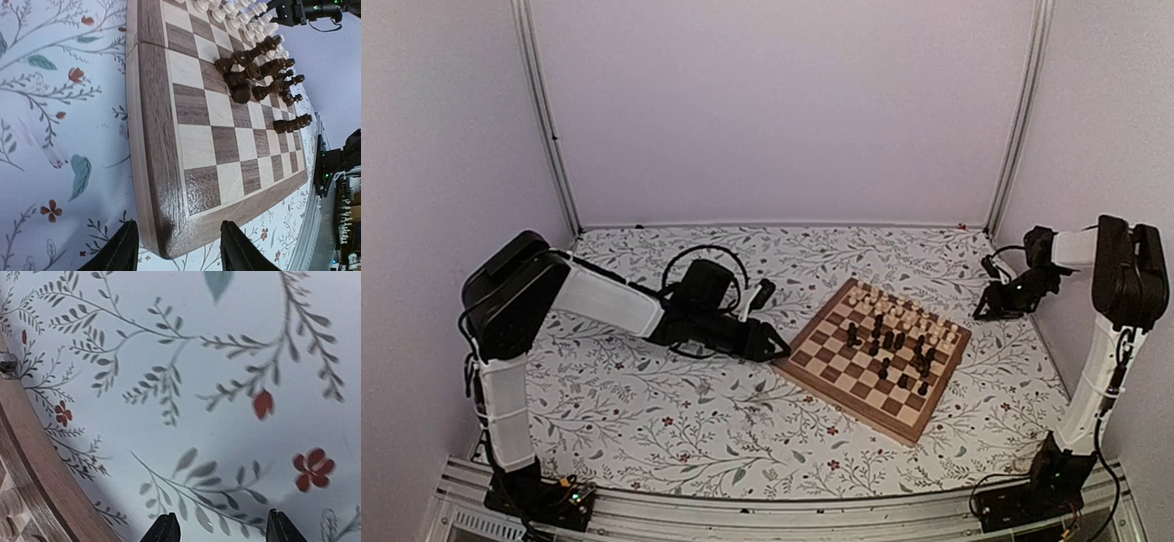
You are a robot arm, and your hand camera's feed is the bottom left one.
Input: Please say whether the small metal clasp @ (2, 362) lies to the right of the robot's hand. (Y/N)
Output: N.
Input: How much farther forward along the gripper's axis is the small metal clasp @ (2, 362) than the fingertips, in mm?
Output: 64 millimeters.
